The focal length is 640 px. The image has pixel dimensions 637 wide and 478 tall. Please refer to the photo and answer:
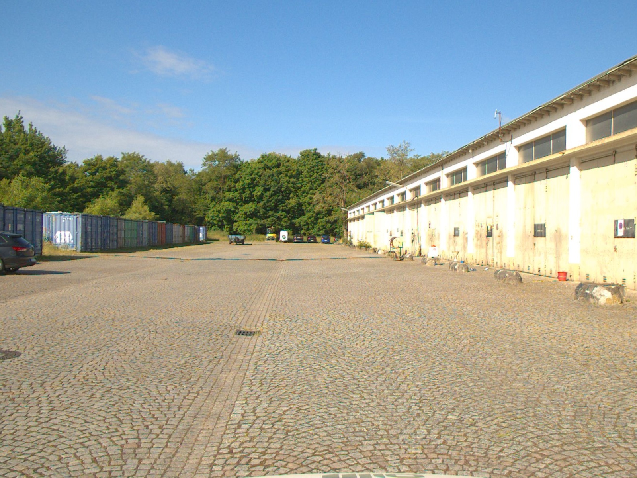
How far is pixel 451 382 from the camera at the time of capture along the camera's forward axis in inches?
260

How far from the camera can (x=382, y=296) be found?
15788 millimetres

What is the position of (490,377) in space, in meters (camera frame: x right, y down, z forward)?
(1.84, 1.41, 6.83)

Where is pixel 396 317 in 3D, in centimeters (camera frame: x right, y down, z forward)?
(147, 141, 1209)

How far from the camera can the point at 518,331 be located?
9.94 m

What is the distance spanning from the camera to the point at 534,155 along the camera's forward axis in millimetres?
23799

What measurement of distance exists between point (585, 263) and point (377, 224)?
140 ft

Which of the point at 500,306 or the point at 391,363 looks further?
the point at 500,306

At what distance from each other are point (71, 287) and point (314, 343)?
39.8 feet

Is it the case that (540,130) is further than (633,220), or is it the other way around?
(540,130)

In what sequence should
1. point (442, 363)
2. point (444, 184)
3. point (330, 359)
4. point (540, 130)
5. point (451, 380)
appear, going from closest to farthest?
point (451, 380) < point (442, 363) < point (330, 359) < point (540, 130) < point (444, 184)

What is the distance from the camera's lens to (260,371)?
754cm

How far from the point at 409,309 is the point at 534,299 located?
3.31 m

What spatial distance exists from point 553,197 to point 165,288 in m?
13.3

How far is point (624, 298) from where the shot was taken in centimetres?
1342

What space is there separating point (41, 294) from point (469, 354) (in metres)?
13.0

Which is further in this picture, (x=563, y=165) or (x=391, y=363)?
(x=563, y=165)

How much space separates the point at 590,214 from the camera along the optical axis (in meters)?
19.2

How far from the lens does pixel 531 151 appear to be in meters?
24.1

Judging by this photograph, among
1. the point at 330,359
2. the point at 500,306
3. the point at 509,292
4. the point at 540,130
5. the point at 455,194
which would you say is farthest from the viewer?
the point at 455,194

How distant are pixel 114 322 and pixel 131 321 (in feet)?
0.95

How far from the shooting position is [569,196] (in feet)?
67.7

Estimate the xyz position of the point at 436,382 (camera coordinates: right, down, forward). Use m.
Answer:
(1.23, 1.42, 6.65)
